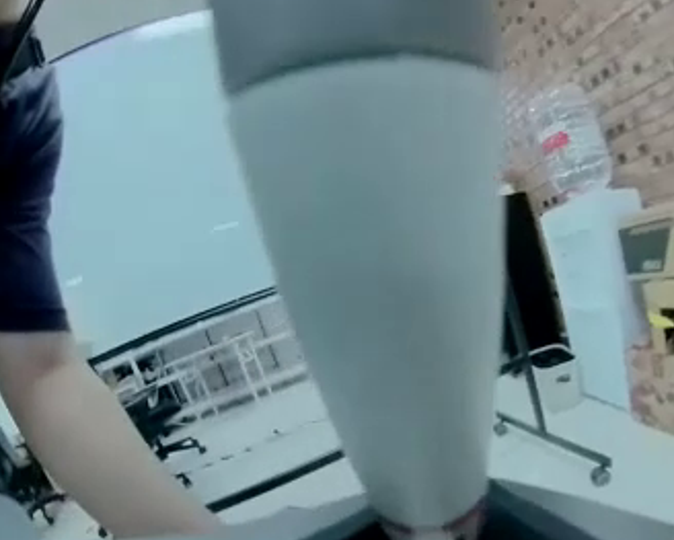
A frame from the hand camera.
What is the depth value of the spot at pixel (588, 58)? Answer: That's 0.924 m.
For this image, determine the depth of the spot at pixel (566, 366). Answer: I'd estimate 0.951 m.
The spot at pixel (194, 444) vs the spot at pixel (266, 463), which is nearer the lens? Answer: The spot at pixel (266, 463) is closest.
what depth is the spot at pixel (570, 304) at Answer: Somewhere near 0.982 m.
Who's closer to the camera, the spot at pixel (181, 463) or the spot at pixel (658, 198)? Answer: The nearer one is the spot at pixel (658, 198).
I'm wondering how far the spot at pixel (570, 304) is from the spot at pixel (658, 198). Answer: It comes to 0.571 m.
